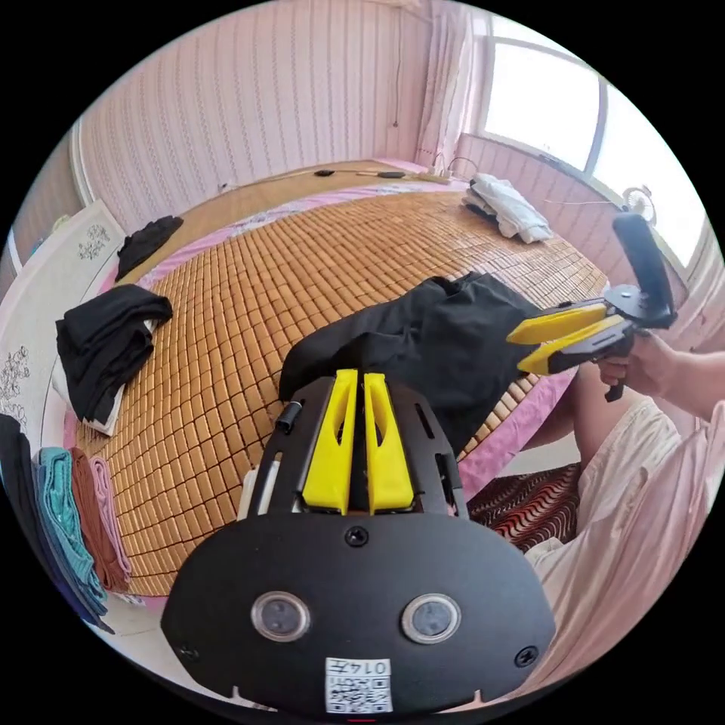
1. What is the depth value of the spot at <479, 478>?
26.0 centimeters
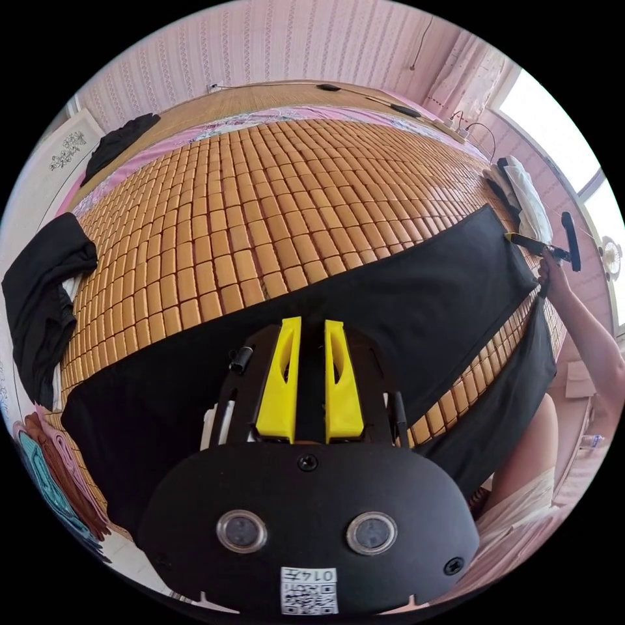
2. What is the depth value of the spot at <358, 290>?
21.0 centimeters
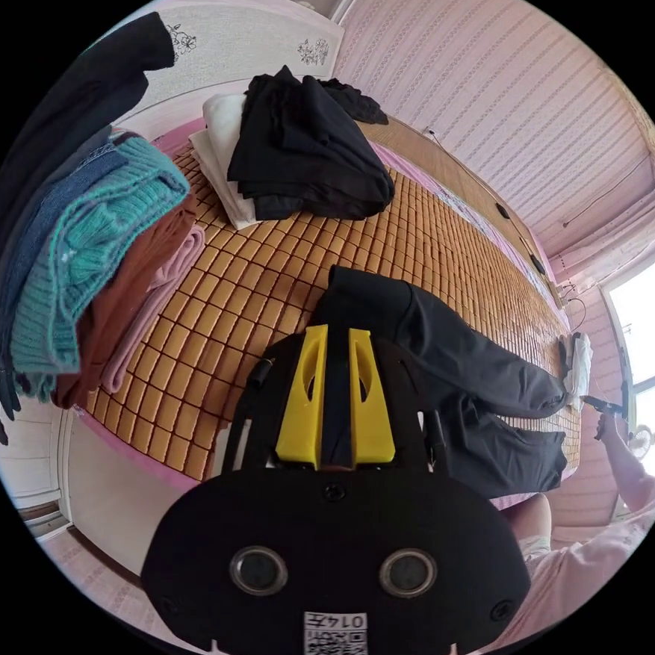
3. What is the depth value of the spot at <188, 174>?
30.8 centimeters
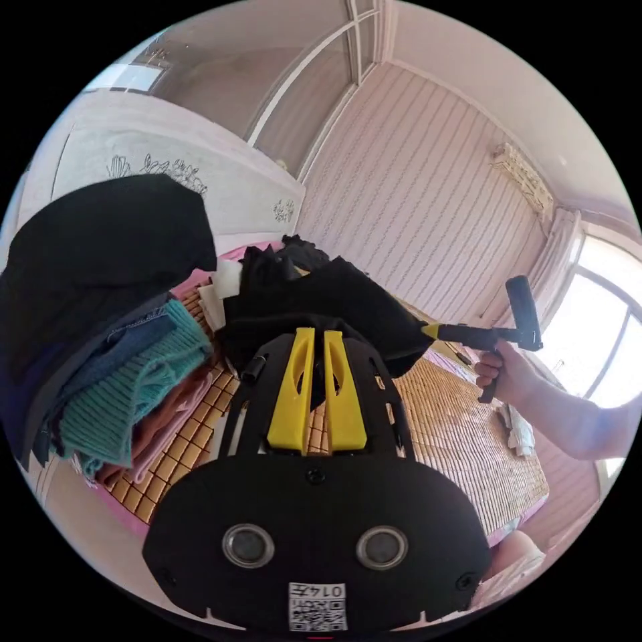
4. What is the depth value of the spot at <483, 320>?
187.8 centimeters
